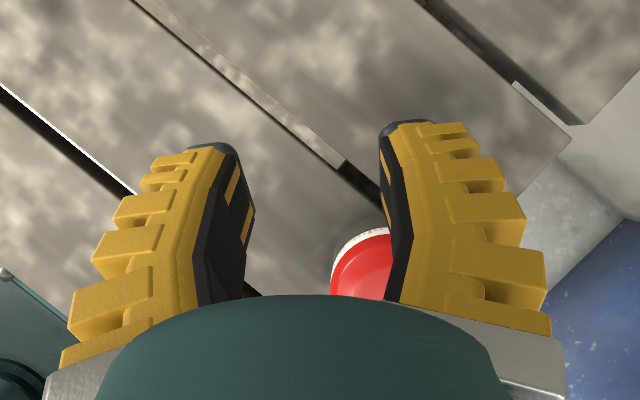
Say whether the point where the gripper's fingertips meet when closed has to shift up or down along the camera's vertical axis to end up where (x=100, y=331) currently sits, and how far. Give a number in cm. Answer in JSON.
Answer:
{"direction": "down", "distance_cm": 2.9}

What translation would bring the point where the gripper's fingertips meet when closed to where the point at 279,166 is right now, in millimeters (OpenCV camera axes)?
(-23, -18, 115)

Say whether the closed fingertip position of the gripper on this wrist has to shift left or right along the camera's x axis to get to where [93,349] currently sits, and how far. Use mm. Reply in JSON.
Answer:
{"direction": "left", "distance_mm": 37}

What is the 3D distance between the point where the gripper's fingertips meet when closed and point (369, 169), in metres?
0.12

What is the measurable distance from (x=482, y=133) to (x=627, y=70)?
0.09 m

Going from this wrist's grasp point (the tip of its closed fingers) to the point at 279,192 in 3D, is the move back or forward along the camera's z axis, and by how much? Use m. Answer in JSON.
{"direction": "forward", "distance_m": 0.118}

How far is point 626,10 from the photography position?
20.6 centimetres

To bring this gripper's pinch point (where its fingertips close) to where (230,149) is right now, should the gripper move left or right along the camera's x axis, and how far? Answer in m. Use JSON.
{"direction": "left", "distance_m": 0.026}

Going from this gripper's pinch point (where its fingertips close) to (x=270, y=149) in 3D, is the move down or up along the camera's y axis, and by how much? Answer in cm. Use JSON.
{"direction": "up", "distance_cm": 2.9}

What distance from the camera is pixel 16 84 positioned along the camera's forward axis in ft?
0.78

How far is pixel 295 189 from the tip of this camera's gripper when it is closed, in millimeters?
117

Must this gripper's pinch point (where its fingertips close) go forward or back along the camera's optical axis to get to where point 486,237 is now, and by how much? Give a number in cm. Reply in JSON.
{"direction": "back", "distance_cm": 4.0}

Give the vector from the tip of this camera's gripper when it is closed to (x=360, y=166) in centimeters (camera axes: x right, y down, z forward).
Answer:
(2.8, -1.8, 11.1)

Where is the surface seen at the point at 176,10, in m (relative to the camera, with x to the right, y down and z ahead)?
(-0.087, -0.115, 0.223)

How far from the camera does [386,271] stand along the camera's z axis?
17.5 cm

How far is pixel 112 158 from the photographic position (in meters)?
0.24

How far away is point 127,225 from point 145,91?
169mm

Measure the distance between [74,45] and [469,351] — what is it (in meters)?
0.28

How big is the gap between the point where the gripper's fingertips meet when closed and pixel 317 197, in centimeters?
11.6

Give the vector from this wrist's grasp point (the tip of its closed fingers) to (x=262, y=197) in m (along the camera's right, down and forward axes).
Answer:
(-0.035, 0.001, 0.119)
